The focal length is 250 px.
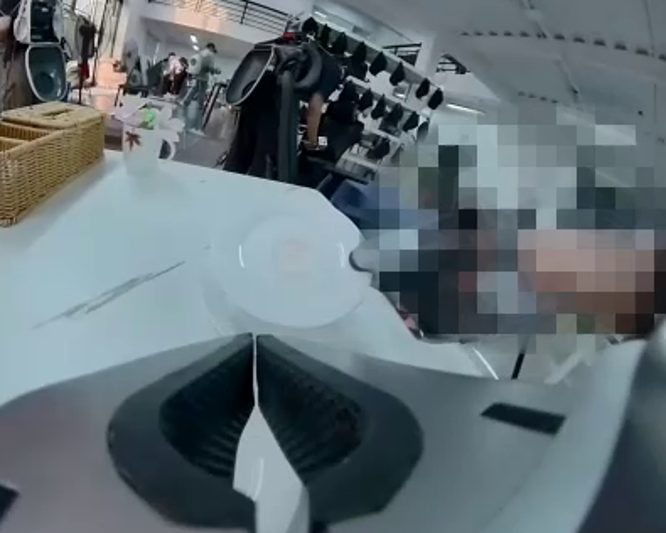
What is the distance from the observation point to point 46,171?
174 mm

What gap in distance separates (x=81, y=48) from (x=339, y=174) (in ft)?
14.96

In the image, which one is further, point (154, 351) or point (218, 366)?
point (154, 351)

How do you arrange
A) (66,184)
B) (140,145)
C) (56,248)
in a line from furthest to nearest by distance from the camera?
(140,145) → (66,184) → (56,248)

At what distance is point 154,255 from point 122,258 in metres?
0.04

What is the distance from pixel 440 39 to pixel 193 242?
14.500ft

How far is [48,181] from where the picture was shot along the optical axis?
184 mm

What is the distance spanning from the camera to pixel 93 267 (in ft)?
0.60

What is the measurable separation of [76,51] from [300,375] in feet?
16.59

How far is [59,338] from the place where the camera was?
0.12 meters

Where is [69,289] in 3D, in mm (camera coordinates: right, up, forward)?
(-227, -36, 152)

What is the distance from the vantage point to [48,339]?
0.12 metres

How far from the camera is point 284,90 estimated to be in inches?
24.63

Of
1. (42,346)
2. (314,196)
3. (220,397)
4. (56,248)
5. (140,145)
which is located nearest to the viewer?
(220,397)

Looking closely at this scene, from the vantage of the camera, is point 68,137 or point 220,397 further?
point 68,137

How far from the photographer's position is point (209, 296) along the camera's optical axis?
23.8 cm

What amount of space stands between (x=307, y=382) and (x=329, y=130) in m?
2.35

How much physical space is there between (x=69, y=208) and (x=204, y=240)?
19.7cm

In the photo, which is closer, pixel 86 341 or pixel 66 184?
pixel 86 341

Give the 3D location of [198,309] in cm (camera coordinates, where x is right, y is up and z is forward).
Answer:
(-12.3, -4.6, 22.0)

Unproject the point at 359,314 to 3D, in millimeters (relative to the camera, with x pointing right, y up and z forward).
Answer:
(33, -59, 326)

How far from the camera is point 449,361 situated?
323mm

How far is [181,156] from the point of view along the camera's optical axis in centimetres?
235.9
